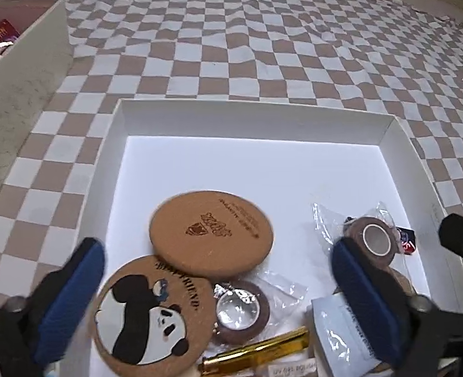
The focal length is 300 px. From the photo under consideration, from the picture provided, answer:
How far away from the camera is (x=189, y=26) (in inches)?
18.40

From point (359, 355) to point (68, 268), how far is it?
19.0cm

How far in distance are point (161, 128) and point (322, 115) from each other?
17.4cm

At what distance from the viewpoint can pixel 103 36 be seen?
423 millimetres

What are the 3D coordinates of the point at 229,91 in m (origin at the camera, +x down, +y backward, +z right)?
(-0.122, -0.369, -0.002)

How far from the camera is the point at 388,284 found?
83mm

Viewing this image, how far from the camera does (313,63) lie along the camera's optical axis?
0.434 metres

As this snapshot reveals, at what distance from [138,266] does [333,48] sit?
0.472m

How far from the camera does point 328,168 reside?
318 mm

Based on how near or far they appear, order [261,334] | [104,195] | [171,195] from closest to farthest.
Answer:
[261,334] < [104,195] < [171,195]

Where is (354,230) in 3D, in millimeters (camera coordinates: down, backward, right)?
(35, -226, 98)

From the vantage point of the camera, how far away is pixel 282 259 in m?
0.251

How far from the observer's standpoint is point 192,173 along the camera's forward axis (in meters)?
0.295

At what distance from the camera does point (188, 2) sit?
541 millimetres

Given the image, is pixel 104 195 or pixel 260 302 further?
pixel 104 195

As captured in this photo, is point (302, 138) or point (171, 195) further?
point (302, 138)

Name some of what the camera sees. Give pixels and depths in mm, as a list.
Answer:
- checked bedspread [267,43]: 450 mm
- plain cork coaster [212,232]: 227 mm
- shallow white tray [253,122]: 312 mm
- gold tube [255,350]: 180 mm
- panda coaster [153,315]: 188 mm

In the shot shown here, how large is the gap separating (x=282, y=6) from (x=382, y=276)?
653mm
